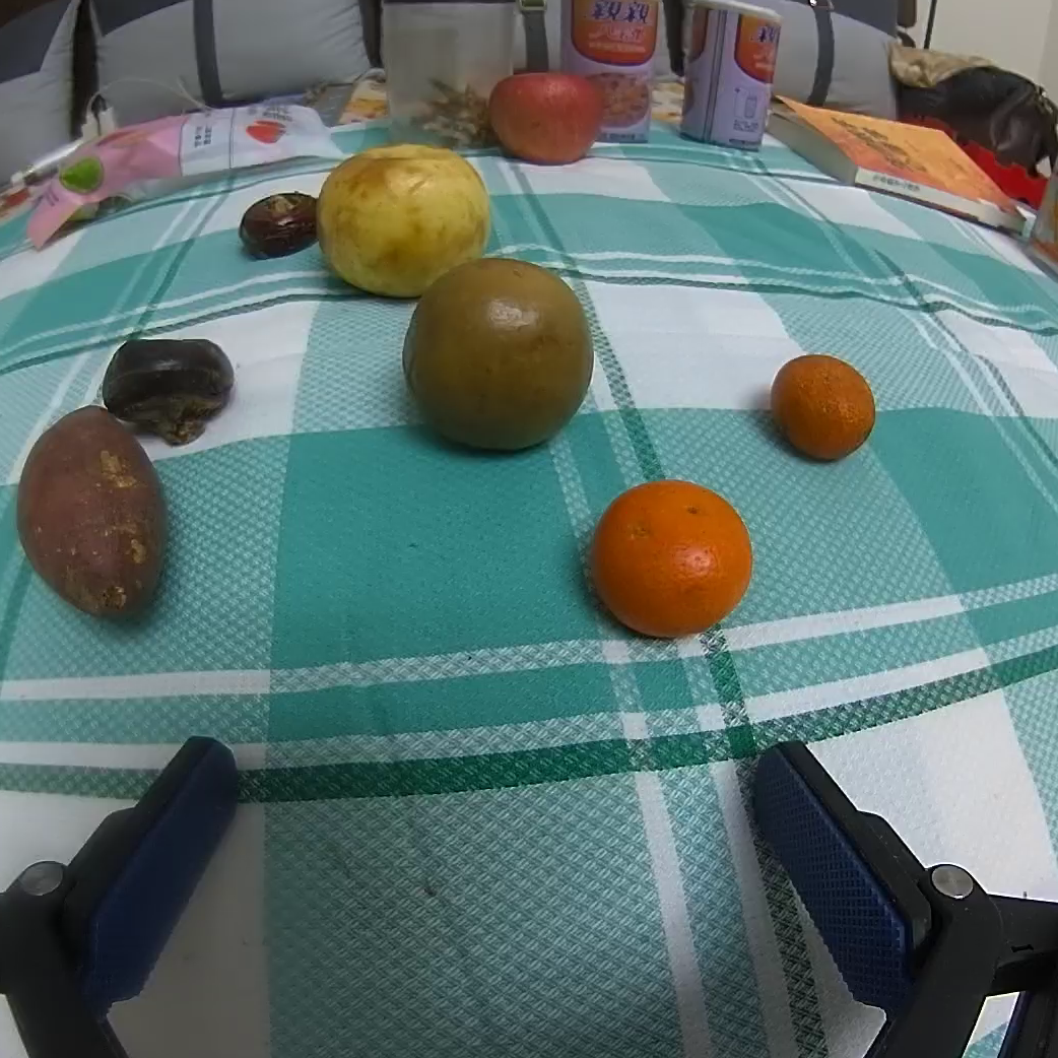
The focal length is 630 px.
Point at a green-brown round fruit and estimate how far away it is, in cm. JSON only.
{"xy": [500, 352], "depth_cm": 13.3}
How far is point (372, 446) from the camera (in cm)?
16.2
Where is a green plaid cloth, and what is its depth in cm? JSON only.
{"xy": [488, 956], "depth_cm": 9.1}
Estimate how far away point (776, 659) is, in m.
0.123
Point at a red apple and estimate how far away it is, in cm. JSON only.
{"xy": [545, 114], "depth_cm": 27.9}
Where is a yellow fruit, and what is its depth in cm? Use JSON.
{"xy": [404, 214], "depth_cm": 17.6}
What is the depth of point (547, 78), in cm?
27.3
